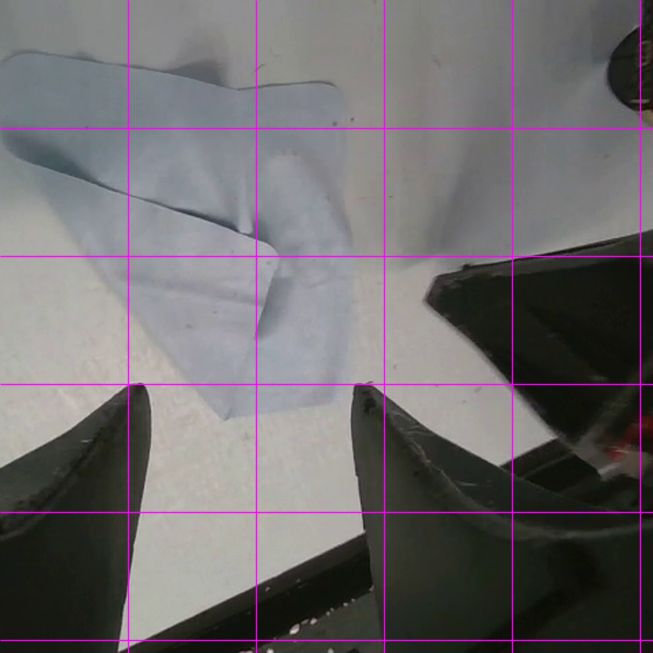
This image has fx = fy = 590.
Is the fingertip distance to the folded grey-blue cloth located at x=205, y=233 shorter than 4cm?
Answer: Nope
